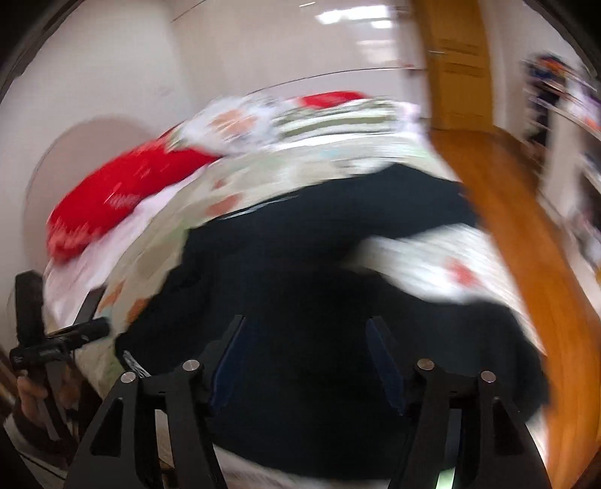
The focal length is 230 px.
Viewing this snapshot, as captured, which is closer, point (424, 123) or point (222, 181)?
point (222, 181)

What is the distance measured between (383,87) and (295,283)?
83.41 inches

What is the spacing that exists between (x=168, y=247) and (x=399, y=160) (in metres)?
0.517

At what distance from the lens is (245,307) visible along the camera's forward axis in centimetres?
24.1

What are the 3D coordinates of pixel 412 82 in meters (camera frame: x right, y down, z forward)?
(1.152, -1.921, 1.769)

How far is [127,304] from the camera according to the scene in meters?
0.322

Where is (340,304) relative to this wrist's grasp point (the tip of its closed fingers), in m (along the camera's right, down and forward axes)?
(0.032, 0.008, 0.095)

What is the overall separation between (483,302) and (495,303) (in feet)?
0.059

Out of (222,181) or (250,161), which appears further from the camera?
(250,161)

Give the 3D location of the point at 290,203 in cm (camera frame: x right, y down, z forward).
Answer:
(-2.5, -9.0, 36.6)

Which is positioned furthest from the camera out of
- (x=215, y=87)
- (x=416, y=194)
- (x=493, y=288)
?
(x=215, y=87)

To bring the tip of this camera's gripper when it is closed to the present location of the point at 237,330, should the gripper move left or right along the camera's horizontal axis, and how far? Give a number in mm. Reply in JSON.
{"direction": "left", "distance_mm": 32}

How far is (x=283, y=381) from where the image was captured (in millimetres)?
182

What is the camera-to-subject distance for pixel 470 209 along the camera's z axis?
0.978ft

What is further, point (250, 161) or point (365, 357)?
point (250, 161)

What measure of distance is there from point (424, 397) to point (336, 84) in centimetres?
223.7

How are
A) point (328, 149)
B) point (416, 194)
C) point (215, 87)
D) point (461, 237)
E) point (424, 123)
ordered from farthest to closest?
point (424, 123) → point (215, 87) → point (328, 149) → point (416, 194) → point (461, 237)

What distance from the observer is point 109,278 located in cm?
41.6

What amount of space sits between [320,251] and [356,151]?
36.3 cm

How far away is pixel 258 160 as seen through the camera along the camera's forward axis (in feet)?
2.062

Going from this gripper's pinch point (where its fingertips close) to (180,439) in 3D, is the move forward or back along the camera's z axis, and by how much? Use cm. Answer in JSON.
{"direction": "back", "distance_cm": 8.9}

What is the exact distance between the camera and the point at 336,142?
60.4 cm

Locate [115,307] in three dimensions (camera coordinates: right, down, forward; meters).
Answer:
(-0.368, 0.093, 0.324)

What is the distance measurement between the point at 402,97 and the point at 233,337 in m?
2.267

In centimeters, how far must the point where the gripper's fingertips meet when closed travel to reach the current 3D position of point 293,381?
8.8

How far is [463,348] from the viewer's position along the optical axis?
16.7 centimetres

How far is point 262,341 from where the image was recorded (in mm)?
212
